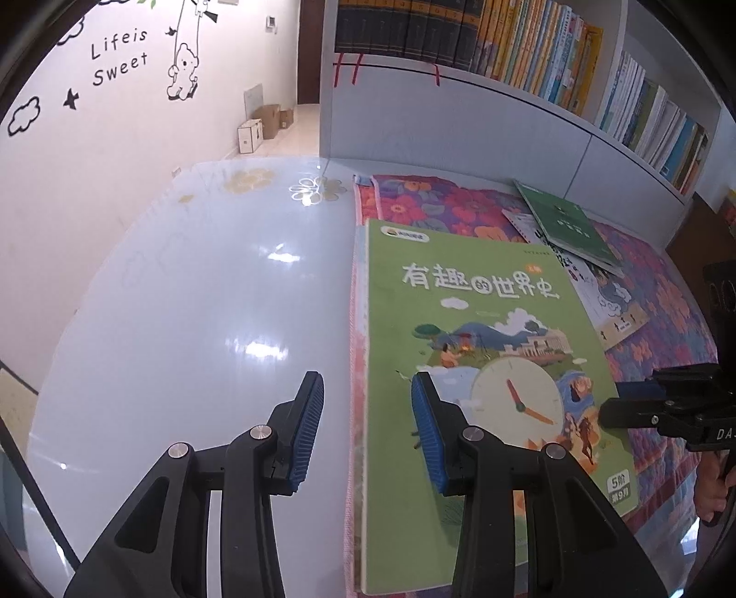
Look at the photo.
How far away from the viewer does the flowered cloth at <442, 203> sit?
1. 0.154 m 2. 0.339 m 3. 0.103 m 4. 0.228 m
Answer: 2
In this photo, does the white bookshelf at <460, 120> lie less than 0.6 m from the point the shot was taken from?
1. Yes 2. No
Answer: 1
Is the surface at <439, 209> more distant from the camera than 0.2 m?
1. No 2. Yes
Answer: 2
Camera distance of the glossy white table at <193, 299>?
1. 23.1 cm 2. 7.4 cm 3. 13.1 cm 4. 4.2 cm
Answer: 1
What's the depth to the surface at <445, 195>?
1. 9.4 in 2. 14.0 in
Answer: 2
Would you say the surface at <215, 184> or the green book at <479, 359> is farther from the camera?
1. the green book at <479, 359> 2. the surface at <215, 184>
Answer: 2
